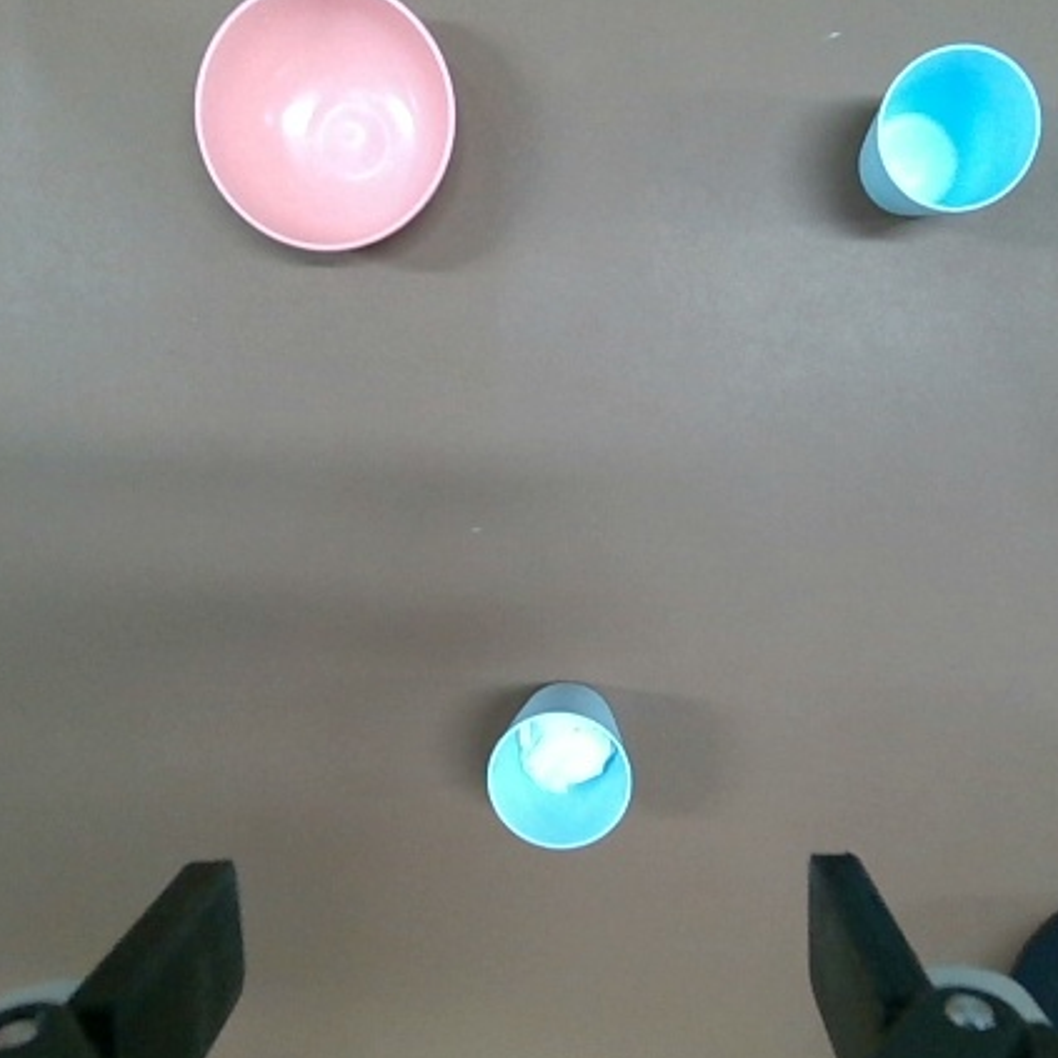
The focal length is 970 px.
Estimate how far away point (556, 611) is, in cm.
58.1
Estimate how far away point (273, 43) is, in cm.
51.2
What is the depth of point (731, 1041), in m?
0.62
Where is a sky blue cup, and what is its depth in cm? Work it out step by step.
Location: (954, 136)
Opposite edges: (950, 46), (950, 211)
Span in the image = 211 - 46 = 165 px
Actual span: about 8.3 cm
Depth = focal length * actual span / span in the image = 970 * 8.3 / 165 = 48.8 cm
